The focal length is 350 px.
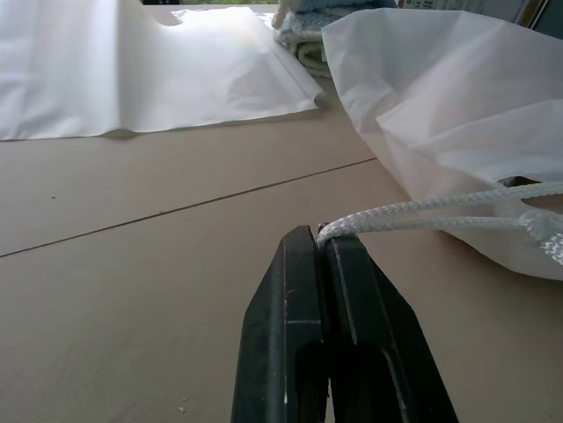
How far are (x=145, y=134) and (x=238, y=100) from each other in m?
0.078

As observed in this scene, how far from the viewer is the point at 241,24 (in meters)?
0.366

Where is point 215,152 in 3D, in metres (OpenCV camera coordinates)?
(-0.042, -0.039, 0.229)

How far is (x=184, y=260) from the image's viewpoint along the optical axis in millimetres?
163

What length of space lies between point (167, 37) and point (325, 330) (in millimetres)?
335

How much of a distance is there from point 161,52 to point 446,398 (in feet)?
1.058

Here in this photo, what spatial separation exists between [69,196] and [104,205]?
0.065 feet

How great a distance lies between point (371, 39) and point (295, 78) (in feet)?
0.281

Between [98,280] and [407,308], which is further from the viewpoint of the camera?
[98,280]

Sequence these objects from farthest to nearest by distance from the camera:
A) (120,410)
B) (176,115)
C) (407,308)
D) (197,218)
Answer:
(176,115) > (197,218) > (120,410) > (407,308)

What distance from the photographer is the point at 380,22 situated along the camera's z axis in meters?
0.233

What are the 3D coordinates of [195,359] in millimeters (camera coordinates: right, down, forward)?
(-31, 55, 128)

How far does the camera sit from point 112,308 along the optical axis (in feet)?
0.455

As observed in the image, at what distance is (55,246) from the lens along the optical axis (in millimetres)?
157

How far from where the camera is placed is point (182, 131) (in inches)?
9.45

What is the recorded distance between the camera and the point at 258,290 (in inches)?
2.82

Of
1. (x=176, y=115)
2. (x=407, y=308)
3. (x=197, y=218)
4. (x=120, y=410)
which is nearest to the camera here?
(x=407, y=308)

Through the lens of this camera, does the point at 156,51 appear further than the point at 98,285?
Yes

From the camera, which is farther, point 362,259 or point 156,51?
point 156,51

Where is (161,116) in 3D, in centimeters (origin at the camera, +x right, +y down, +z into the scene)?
(-8.5, -6.8, 24.6)

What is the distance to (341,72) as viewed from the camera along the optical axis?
23.6 centimetres

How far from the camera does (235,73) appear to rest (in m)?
0.293

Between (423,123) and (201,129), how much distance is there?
14.6cm
